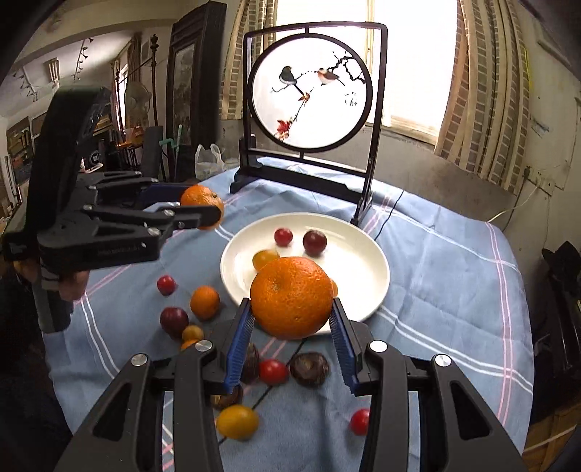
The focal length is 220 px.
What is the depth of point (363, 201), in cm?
45.8
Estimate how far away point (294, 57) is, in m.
0.36
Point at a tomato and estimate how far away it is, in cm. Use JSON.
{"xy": [166, 284], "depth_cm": 29.8}
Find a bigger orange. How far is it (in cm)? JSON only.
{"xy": [291, 292], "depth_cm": 10.3}
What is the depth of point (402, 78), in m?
0.77
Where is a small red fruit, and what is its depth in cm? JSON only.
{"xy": [283, 235], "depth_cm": 38.5}
